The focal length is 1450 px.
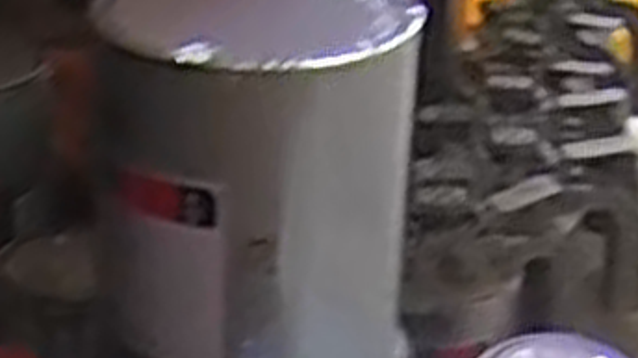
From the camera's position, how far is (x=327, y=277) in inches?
27.79

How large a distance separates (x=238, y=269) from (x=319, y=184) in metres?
0.06

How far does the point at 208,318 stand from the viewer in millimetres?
709

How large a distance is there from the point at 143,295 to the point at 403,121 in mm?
156

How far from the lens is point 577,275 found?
1.12 meters

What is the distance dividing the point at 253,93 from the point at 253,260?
8.5 cm

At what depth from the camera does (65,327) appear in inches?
34.87

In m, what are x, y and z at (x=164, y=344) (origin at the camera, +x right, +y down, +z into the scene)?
(-0.078, 0.083, 0.731)

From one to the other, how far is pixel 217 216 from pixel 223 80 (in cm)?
6.7

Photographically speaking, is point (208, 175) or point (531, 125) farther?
point (531, 125)

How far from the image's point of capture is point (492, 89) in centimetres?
144.4

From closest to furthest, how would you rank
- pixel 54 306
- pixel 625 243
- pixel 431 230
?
pixel 54 306
pixel 431 230
pixel 625 243

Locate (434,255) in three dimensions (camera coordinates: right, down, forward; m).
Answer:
(0.082, 0.054, 1.030)

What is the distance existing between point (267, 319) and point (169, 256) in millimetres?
57

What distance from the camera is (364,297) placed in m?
0.72

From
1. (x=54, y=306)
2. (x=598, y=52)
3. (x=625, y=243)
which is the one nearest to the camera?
(x=54, y=306)

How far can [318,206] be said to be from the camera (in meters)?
0.69

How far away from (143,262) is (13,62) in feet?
1.30

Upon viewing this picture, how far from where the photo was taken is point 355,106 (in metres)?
0.67

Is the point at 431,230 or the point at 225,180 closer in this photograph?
the point at 225,180

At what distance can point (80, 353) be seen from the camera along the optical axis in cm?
88.4

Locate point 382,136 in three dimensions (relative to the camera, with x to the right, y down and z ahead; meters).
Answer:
(0.030, -0.020, 0.694)

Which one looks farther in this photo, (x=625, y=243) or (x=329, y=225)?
(x=625, y=243)
